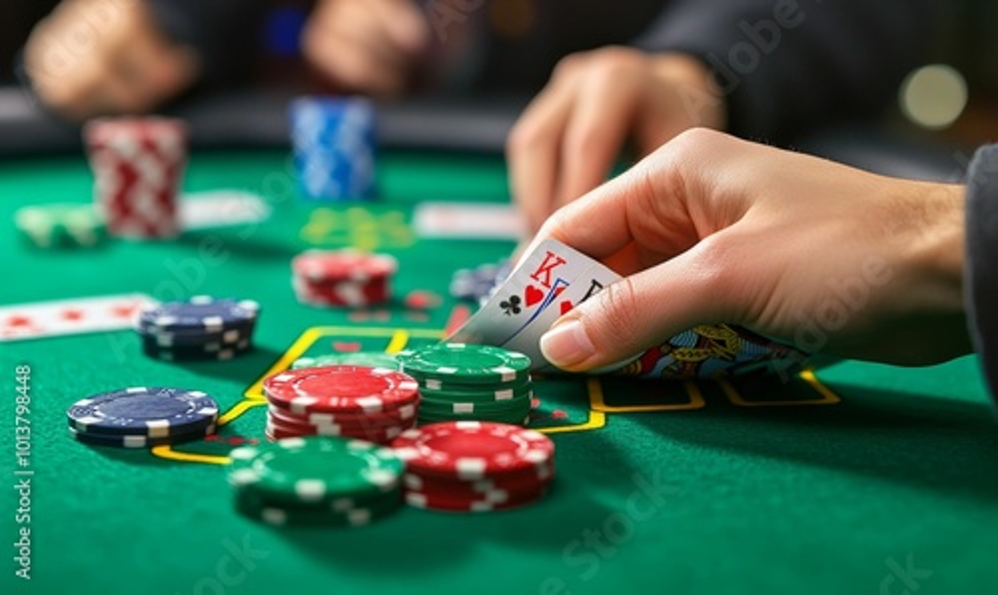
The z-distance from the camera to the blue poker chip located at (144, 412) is 503 millimetres.
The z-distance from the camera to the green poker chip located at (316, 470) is 449 millimetres.
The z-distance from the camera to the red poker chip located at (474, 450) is 464 millimetres.
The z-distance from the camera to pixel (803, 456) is 497 millimetres.
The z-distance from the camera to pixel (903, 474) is 485 millimetres.
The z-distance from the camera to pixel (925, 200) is 509 millimetres.
